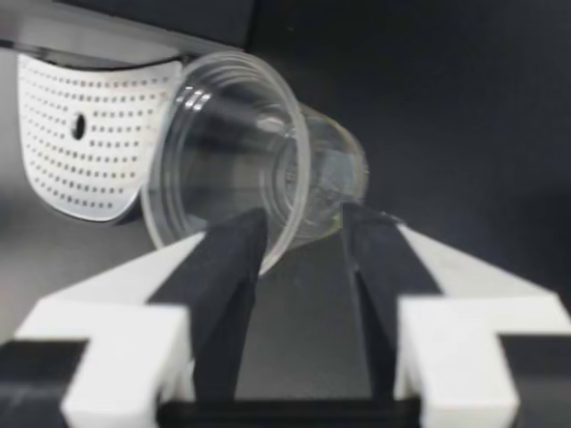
how far away is the cup seen at (268, 152) from the tray seen at (81, 170)
Answer in cm. Use a full sentence.
From the tray seen at (81, 170) to the cup seen at (268, 152) it is 14.9 cm.

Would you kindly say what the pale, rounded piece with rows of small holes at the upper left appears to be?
A drip tray

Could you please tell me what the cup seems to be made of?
Clear plastic

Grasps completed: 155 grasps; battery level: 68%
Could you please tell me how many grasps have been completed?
155 grasps have been completed.

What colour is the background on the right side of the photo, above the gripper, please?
Black

Depth estimate for the spot at (506, 154), please. Answer in cm. Use a full sentence.
In this image, the depth of the spot at (506, 154) is roughly 21.7 cm.

Can you estimate how far the spot at (258, 155) is from the spot at (506, 154)? Answer in cm. Use a full sentence.
The vector from the spot at (506, 154) to the spot at (258, 155) has a length of 10.8 cm.

Where along the depth axis is the spot at (258, 155), counting from the camera? Answer in cm. Tell me briefly.
The spot at (258, 155) sits 26.5 cm from the camera.

